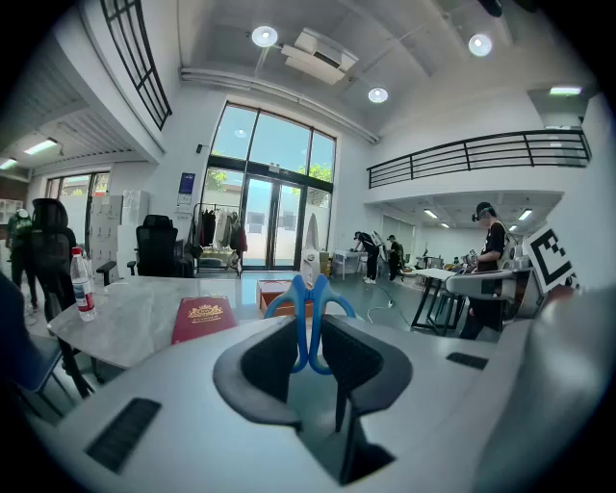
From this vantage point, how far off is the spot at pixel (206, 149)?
7.9 ft.
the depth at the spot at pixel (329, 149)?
13.6 ft.
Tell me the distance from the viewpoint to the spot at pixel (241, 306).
1.8 ft.
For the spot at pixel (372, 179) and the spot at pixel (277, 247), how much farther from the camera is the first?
2.5 ft.
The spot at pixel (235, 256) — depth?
9.0 ft.
